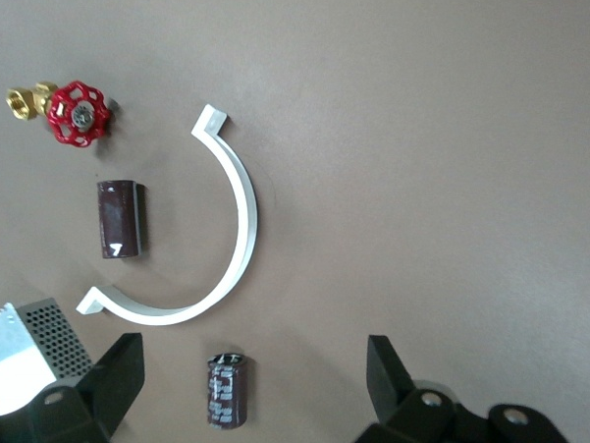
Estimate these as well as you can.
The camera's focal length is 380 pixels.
Seen from the hand camera, aiming at the brown capacitor seen at x=229, y=366 calls for a shift down.
Relative to the end effector, the white curved strip seen at x=102, y=298 falls on the left.
The side of the gripper that the brown capacitor seen at x=229, y=366 is on is the left.
Measured along the approach axis, the fingertips are short of the white curved strip seen at x=102, y=298 by one hundred thirty-six millimetres.
